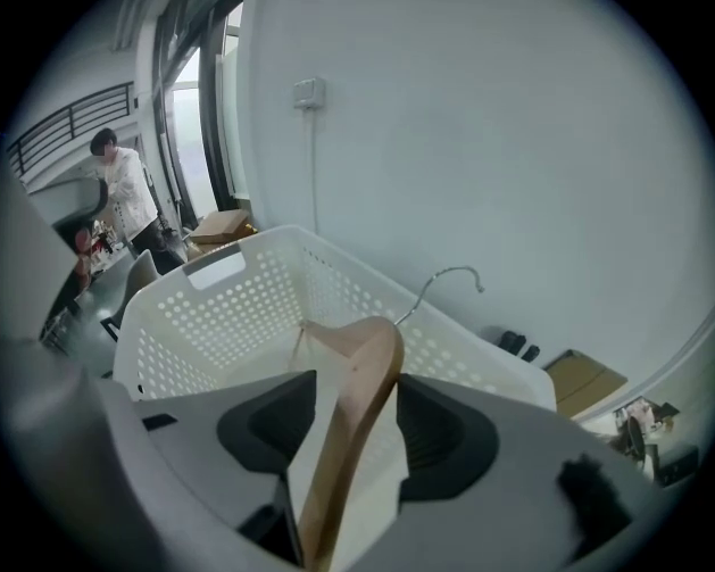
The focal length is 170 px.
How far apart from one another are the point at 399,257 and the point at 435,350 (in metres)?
0.404

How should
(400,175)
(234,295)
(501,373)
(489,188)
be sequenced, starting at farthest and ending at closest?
1. (400,175)
2. (489,188)
3. (234,295)
4. (501,373)

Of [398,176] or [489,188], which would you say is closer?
[489,188]

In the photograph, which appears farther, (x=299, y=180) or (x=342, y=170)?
(x=299, y=180)

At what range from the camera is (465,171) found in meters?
0.305

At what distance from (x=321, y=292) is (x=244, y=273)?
0.121 metres

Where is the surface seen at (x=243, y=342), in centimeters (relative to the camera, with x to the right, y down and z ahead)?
(-21.1, 10.5, 27.5)

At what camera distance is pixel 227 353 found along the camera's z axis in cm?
25.7

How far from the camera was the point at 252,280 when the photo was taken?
0.793 ft

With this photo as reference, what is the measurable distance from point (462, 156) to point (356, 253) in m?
0.421

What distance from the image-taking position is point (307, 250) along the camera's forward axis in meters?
0.249

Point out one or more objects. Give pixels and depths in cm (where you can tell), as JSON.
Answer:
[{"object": "wooden hanger", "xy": [373, 345]}, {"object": "white container", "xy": [219, 314], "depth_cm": 22.2}]

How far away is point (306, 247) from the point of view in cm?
24.8

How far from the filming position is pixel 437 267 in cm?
47.3

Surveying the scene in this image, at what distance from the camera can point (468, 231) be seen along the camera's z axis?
37.7 centimetres

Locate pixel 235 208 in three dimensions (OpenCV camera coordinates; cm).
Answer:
(-117.9, -75.7, 138.5)

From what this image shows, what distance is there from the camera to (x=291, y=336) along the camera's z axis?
1.118 feet

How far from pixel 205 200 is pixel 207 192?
111 millimetres
